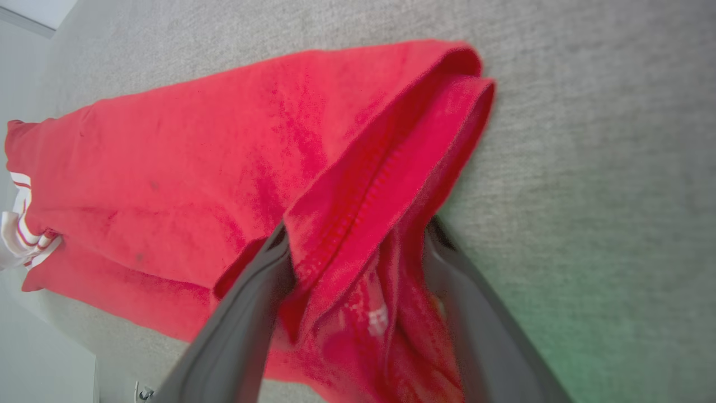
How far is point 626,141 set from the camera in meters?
0.065

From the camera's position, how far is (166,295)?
165mm

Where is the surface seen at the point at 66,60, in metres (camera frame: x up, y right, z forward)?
(0.148, -0.317, 0.282)

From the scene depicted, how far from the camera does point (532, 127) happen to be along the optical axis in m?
0.076

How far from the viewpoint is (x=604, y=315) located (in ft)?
0.225

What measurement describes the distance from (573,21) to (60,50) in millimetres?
498

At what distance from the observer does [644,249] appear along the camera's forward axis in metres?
0.064

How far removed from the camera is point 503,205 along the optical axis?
8.1 cm

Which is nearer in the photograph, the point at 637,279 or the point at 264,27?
the point at 637,279

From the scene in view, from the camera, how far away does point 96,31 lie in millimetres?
234

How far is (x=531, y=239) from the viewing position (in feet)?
0.255

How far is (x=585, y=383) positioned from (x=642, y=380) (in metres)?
0.013

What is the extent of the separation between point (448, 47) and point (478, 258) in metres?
0.064

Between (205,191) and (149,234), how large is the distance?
0.060 m

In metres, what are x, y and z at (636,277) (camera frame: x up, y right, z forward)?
(-0.020, 0.070, 0.065)

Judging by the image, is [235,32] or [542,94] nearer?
[542,94]

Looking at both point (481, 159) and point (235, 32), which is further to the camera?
point (235, 32)

